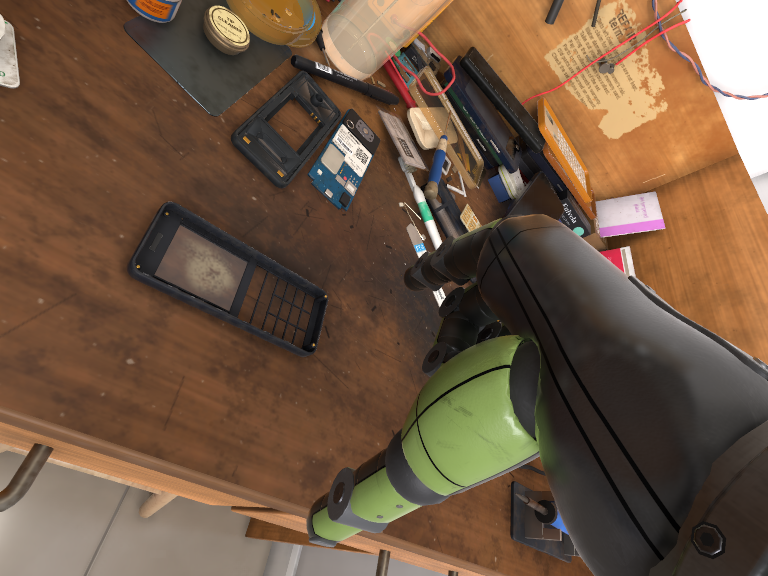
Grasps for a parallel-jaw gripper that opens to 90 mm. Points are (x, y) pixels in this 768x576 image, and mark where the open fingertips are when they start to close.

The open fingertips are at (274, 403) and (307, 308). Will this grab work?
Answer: No

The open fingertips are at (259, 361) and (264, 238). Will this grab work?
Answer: Yes

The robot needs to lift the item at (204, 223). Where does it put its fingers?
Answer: [[220, 339], [257, 241]]

